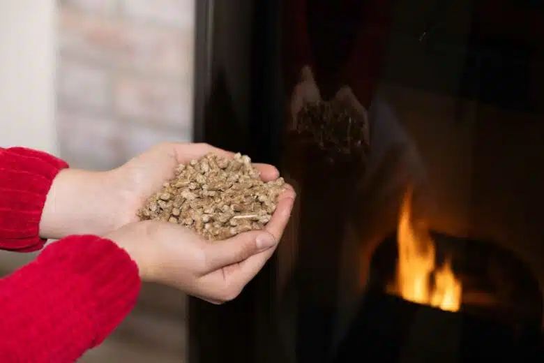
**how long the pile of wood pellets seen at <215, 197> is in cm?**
12.0

